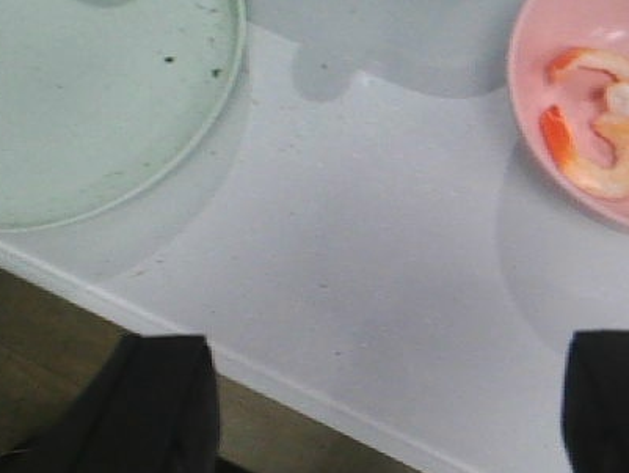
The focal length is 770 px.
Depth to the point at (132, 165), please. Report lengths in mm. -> Roughly 363 millimetres.
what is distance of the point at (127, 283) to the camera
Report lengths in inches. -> Its depth is about 14 inches.
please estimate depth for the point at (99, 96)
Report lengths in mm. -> Its depth is about 376 millimetres.
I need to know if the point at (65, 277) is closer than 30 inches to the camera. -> yes
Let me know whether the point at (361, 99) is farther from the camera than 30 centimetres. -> yes
